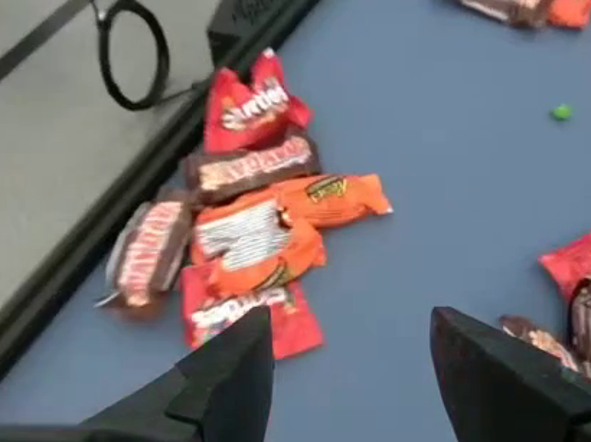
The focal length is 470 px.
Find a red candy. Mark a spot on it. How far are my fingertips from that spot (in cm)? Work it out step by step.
Where the fingertips would meet: pixel (354, 336), depth ≈ 11.0 cm
Red candy: pixel (251, 114), depth ≈ 32.0 cm
Ahead = object depth - fingertip depth = 32.0 - 11.0 = 21.0 cm
Right of the fingertips ≈ -5.1 cm
Down from the fingertips ≈ -11.6 cm
Distance = √(ahead² + right² + down²) = √(21.0² + (-5.1)² + (-11.6)²) = 24.5 cm
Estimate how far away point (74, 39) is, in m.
1.458
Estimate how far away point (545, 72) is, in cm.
38.4
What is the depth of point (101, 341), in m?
0.280
